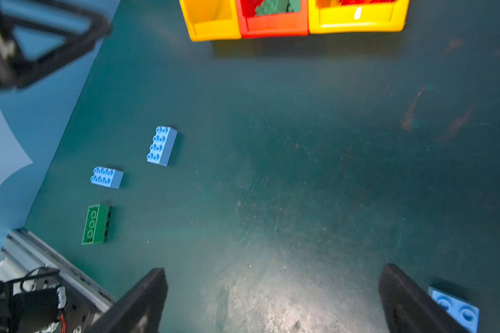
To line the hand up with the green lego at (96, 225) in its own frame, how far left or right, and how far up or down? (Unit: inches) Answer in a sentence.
To center the green lego at (96, 225) on the tool axis, the gripper moves 11.9 inches to the left and 8.3 inches down.
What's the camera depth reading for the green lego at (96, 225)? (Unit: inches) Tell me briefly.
Estimated at 16.2 inches.
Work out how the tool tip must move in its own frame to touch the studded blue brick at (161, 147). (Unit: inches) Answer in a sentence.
It's 6.9 inches to the left, 3.3 inches down and 11.8 inches forward in the gripper's frame.
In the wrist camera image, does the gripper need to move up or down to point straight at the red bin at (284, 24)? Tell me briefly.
Up in the wrist-cam view.
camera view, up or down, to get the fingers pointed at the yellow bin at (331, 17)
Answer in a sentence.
It's up.
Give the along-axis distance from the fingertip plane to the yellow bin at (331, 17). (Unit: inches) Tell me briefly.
Close to 11.2 inches.
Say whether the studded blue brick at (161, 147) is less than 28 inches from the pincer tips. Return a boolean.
True
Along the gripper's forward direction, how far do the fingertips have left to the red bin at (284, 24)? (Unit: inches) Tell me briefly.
12.5 inches forward.
